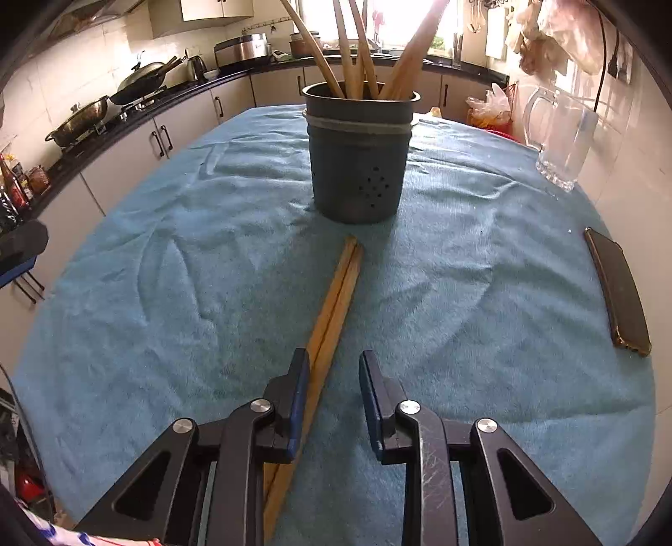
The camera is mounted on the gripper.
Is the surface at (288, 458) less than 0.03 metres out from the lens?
No
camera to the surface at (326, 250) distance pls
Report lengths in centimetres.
It's roughly 18.7 centimetres from the lens.
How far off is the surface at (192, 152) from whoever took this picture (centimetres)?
Estimated at 33.7 centimetres.
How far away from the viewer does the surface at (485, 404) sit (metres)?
About 0.116 metres from the camera.
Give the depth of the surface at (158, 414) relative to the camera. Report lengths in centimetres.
It's roughly 11.8 centimetres from the lens.
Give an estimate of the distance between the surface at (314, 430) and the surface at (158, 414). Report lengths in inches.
My estimate is 3.8 inches.
